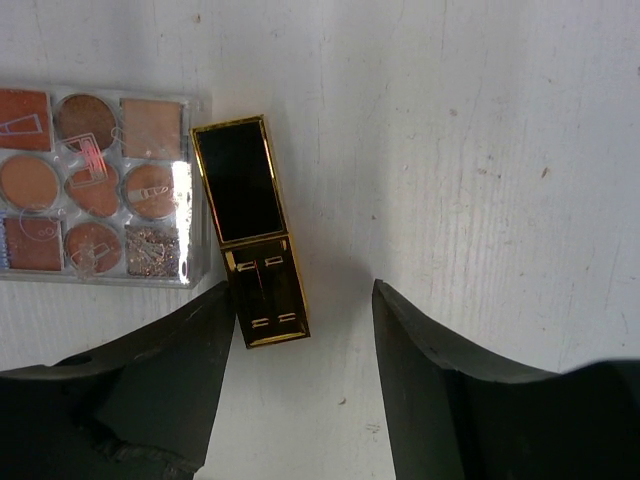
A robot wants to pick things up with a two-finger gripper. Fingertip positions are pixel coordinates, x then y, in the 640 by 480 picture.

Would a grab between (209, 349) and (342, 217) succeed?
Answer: Yes

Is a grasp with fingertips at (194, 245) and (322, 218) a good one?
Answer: Yes

